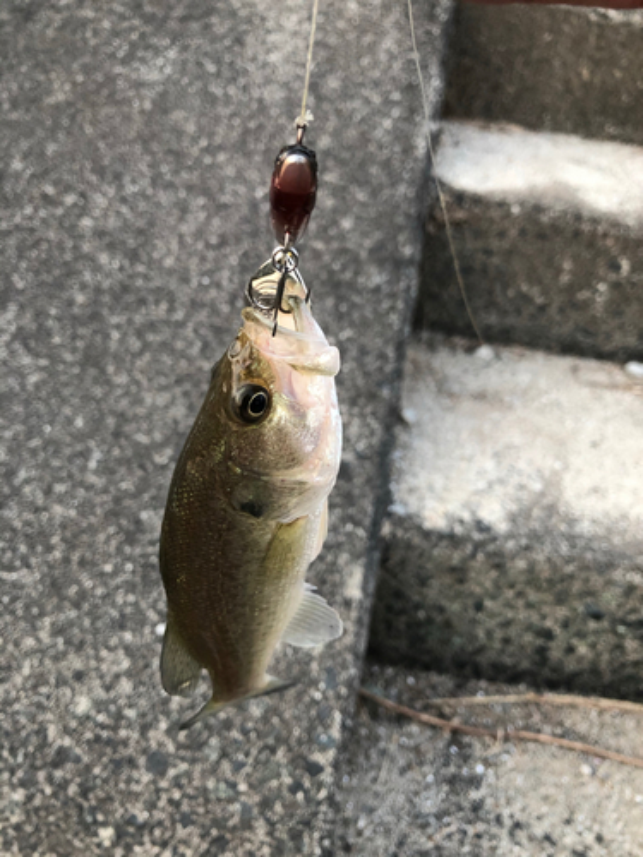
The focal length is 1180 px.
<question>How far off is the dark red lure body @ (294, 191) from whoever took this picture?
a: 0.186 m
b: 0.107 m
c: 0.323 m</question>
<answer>c</answer>
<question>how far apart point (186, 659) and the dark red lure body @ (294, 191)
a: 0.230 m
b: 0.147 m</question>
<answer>b</answer>
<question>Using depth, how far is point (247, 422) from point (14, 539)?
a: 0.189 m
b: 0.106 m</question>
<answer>a</answer>
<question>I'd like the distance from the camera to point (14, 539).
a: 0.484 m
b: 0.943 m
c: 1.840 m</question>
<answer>a</answer>
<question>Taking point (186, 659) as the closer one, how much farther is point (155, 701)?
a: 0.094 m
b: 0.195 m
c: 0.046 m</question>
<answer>a</answer>
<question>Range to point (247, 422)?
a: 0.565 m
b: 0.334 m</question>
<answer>b</answer>
